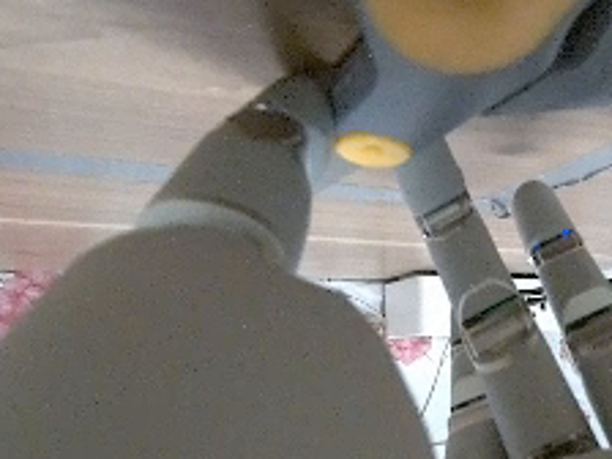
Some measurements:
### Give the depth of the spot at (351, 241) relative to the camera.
Approx. 13.4 in.

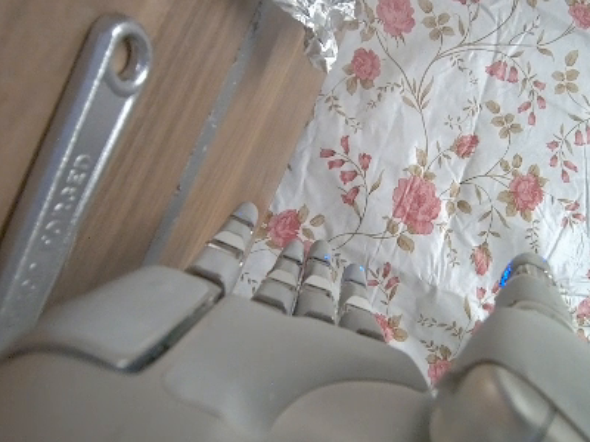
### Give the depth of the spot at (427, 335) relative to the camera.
Approx. 18.8 in.

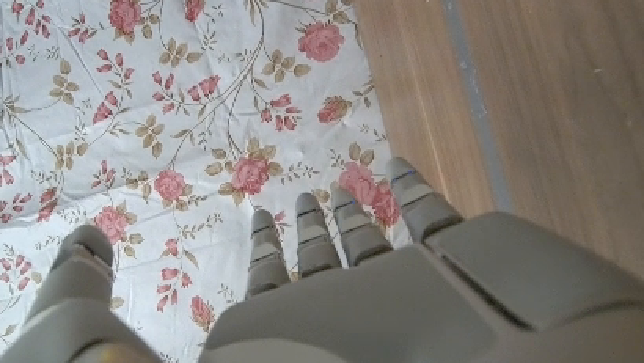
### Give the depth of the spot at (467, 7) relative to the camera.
Approx. 9.4 in.

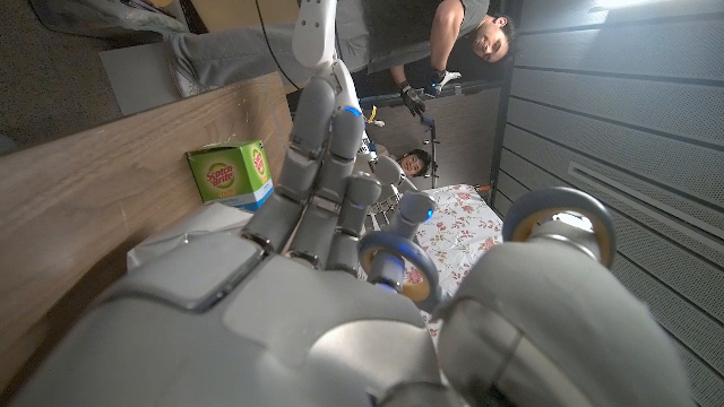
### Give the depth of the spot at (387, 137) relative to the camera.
Approx. 83.3 in.

